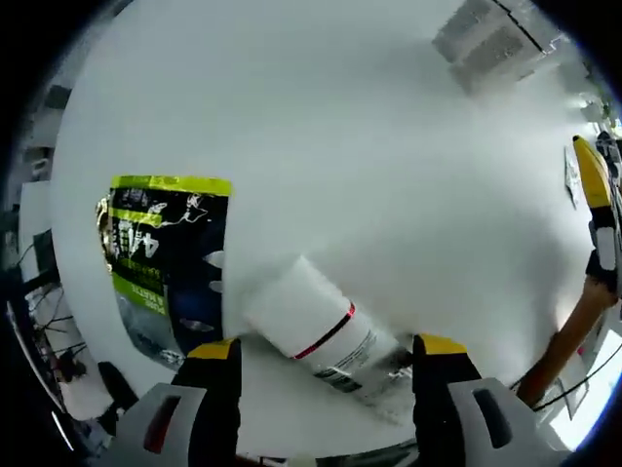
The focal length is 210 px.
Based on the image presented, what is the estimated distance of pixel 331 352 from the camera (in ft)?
0.413

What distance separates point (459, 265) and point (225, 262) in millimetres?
192

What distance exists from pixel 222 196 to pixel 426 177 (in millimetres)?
153

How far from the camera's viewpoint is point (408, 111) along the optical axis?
13.1cm

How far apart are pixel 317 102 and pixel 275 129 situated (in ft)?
0.122

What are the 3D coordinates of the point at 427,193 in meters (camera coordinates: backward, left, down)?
(-0.137, -0.088, -0.031)

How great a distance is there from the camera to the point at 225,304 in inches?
5.97

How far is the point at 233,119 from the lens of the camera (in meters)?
0.135

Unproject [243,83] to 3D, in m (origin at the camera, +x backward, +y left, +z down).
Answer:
(-0.132, 0.057, -0.125)

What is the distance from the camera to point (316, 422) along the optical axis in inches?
6.63

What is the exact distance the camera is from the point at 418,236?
0.141 m

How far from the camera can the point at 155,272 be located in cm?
15.1

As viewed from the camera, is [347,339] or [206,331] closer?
[347,339]

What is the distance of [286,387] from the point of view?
0.528ft

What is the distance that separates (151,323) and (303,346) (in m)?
0.172

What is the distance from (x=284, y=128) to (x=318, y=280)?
0.364 feet

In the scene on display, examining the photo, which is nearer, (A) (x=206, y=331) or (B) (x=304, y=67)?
(B) (x=304, y=67)

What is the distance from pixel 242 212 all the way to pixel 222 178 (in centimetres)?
3.0

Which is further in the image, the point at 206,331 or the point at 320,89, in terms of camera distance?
the point at 206,331

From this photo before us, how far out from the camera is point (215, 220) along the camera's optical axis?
14.4 cm

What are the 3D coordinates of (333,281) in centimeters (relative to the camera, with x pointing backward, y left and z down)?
(-14.7, -1.6, 3.4)
